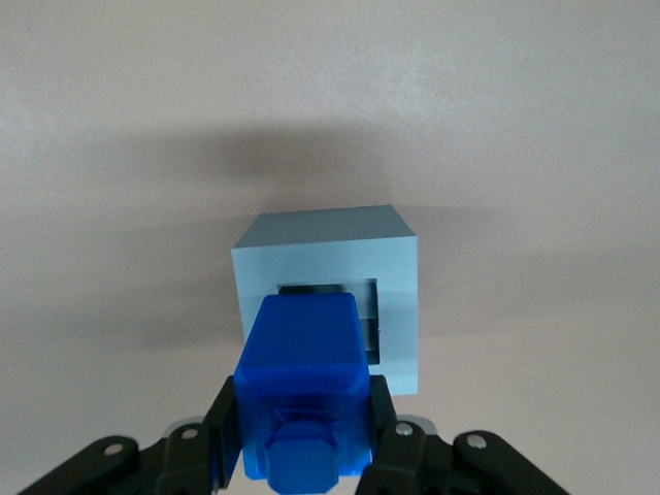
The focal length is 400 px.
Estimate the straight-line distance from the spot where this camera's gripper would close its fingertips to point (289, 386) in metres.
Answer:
0.023

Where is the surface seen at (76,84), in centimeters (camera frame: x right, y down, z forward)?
(-15.9, -10.2, 24.3)

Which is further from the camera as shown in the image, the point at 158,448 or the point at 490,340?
the point at 490,340

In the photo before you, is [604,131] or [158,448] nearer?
[158,448]

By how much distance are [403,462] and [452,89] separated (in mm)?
224

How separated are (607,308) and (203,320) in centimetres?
30.0

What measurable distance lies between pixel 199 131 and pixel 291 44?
0.078 m

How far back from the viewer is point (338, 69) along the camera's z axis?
243mm

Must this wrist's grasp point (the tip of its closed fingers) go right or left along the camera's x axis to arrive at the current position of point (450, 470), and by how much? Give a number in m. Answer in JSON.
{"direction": "right", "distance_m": 0.038}

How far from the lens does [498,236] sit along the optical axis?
0.276 meters

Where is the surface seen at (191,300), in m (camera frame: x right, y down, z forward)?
(-0.103, 0.038, 0.286)

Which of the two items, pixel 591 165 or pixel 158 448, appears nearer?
pixel 158 448

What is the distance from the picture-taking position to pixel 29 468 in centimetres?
32.7

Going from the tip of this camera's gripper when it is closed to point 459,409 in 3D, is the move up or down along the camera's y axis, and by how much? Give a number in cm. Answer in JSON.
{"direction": "down", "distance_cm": 7.7}

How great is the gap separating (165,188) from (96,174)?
0.149ft

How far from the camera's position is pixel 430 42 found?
0.240 m

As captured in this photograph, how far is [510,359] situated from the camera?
0.305m

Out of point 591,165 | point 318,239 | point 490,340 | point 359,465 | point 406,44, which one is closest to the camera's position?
point 359,465

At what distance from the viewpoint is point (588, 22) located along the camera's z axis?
9.38 inches

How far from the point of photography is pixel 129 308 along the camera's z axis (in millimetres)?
287

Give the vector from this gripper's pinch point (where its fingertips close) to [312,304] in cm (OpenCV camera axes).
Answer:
(0.0, -2.7, 3.2)

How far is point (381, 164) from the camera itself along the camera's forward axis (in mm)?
260

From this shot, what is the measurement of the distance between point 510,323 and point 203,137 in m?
0.254

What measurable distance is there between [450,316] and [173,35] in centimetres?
26.1

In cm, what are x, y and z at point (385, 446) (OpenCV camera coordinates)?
(1.3, 5.0, 9.9)

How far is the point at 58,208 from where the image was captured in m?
0.265

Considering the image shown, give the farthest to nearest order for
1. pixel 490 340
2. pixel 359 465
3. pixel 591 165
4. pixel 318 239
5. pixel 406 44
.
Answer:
pixel 490 340, pixel 591 165, pixel 406 44, pixel 318 239, pixel 359 465
